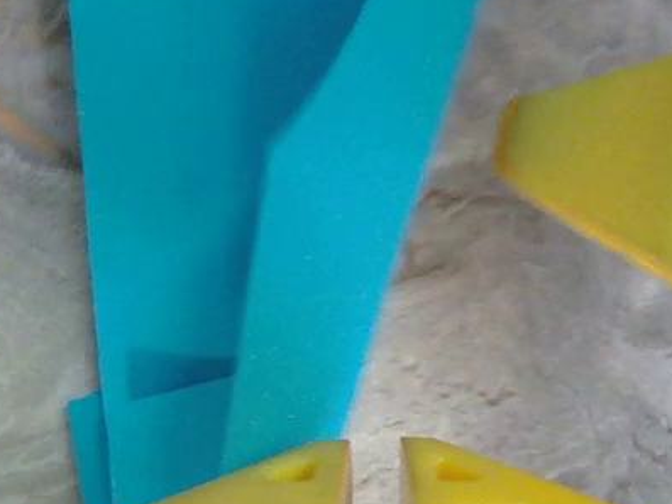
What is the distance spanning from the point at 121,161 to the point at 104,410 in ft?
0.121

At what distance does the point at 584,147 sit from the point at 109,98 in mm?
73

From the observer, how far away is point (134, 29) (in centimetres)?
9.5

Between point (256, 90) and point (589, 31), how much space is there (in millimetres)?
129

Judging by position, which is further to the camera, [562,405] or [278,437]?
[562,405]

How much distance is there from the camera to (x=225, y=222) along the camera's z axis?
0.105 meters

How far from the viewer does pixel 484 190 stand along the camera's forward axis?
0.531ft

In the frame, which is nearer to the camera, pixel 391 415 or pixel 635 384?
pixel 391 415

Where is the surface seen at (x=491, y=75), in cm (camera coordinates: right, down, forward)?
(3.8, -4.4, 16.1)

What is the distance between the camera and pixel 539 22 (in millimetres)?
174

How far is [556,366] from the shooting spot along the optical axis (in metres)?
0.190

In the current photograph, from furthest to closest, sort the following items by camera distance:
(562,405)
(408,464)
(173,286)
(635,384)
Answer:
(635,384) > (562,405) > (173,286) > (408,464)

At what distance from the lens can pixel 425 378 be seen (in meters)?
0.152

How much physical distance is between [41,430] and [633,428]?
20.1 centimetres

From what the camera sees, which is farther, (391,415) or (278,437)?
(391,415)

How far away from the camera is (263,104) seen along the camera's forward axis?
0.354 ft

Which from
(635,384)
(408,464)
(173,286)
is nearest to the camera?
(408,464)

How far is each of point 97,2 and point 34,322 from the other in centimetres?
4.5

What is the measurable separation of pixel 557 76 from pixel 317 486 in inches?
5.69

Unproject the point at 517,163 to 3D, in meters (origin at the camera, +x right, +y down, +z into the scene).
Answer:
(0.032, -0.016, 0.115)

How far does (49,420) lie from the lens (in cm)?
9.6

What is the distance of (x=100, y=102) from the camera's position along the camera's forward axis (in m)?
0.094

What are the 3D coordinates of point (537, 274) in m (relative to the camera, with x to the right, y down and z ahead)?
(0.055, 0.006, 0.181)
